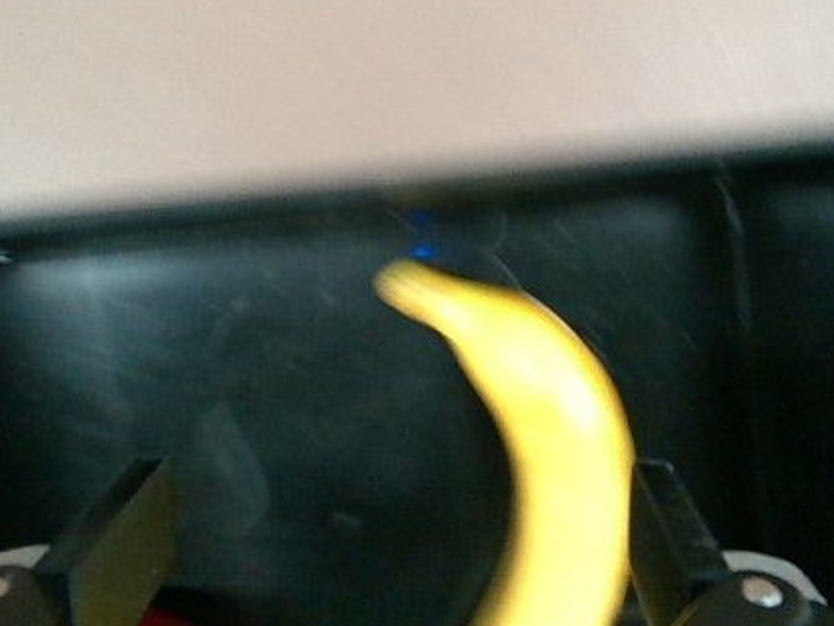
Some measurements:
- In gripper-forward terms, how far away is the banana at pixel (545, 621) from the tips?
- Estimated 41 mm.
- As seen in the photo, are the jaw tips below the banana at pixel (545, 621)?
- No.
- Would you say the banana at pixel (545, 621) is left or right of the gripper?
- Easy: right.
